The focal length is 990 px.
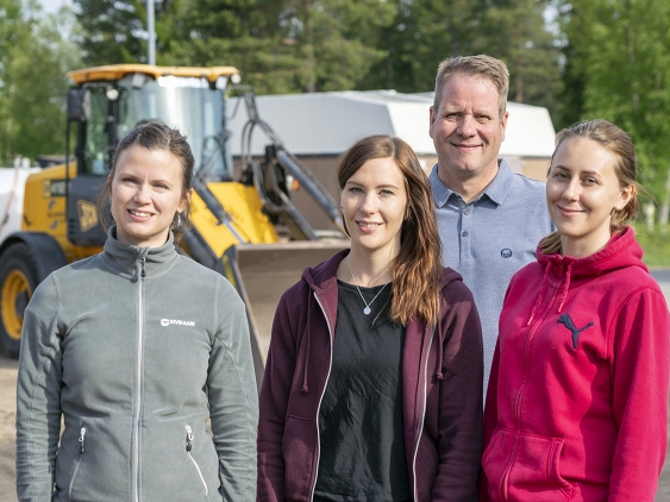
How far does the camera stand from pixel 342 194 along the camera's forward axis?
2842 millimetres

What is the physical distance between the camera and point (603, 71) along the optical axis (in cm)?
2628

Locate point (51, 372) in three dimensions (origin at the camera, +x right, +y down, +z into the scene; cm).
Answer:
(-72, 31, 253)

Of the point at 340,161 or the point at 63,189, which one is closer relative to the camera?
the point at 340,161

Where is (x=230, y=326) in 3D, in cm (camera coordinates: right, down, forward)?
(-28, 20, 268)

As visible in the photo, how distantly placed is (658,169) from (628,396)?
77.5 feet

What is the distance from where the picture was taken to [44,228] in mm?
11163

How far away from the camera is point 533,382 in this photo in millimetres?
2469

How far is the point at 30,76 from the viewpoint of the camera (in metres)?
34.9

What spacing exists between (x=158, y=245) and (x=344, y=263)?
527 millimetres

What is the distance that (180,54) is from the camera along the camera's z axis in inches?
1194

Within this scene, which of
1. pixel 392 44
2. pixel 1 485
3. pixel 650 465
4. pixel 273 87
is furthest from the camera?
pixel 392 44

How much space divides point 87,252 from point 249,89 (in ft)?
8.21

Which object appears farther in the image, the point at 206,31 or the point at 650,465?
the point at 206,31

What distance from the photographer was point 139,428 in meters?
2.52

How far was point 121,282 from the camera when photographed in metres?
2.62

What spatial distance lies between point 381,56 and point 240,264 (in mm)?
27814

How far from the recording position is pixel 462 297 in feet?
8.97

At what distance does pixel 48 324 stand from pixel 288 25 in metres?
32.0

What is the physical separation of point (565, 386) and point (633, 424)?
7.2 inches

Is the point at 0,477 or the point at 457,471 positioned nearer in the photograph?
the point at 457,471

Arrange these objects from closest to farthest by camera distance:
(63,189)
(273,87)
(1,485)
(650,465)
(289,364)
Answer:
(650,465) < (289,364) < (1,485) < (63,189) < (273,87)

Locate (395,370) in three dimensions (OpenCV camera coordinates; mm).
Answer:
(162, 319, 2636)
